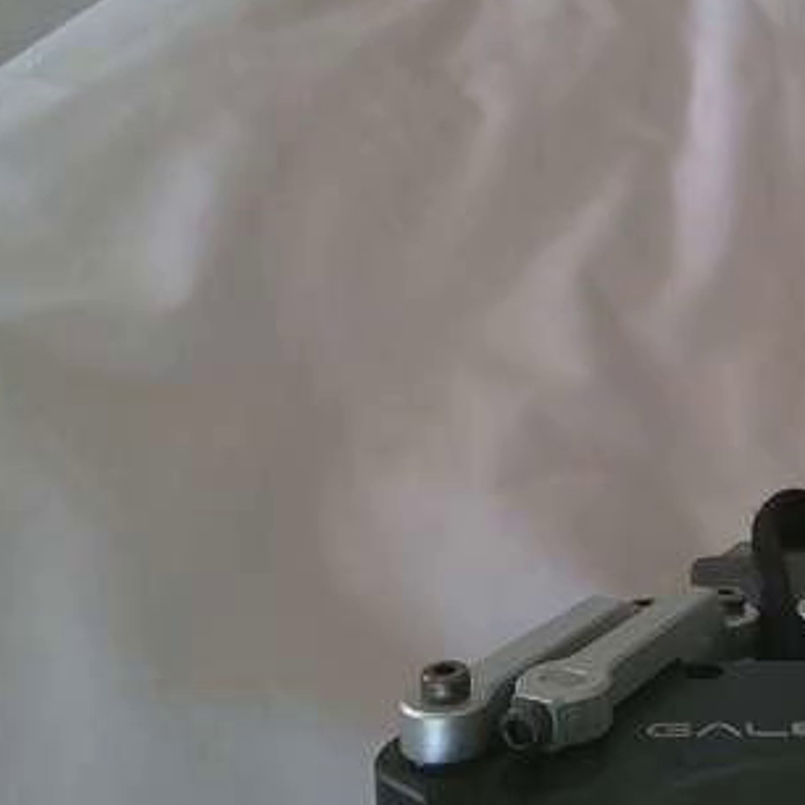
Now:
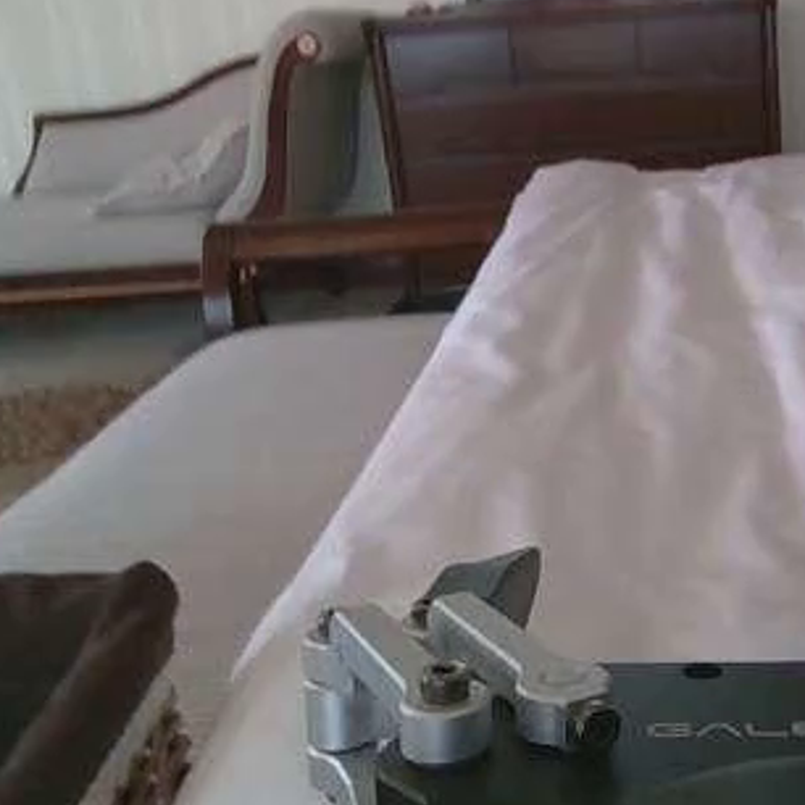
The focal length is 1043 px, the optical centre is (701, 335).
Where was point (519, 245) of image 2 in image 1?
out of view
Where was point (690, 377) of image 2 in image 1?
[575, 37]
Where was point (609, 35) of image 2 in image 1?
out of view
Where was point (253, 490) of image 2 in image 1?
[5, 39]
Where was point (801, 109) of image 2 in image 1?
out of view
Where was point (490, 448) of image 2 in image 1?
[215, 68]
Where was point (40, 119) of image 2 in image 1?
out of view
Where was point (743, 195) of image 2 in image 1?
out of view
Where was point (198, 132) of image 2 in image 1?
out of view
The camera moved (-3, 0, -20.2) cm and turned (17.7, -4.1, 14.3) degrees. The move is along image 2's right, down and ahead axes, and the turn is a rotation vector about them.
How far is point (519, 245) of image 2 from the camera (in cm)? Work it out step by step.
Match in image 1: out of view, so can't triangulate
Depth ~ 114.0 cm
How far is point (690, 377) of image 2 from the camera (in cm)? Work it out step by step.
Match in image 1: (575, 37)
Lens distortion: small
Corrected for the turn = (575, 37) rotated by (-17.7, 4.1, -14.3) degrees = (626, 394)
Shift in x = 626 - 690 = -64 px
Pixels from centre = 626 - 701 = -75 px
Depth = (focal length * move right - pixels from centre * move ahead) / shift = (1043 * (-3) - (-75) * (-20.2)) / (-64) = (-3129 - 1515) / (-64) = -4644 / (-64) = 72.6 cm
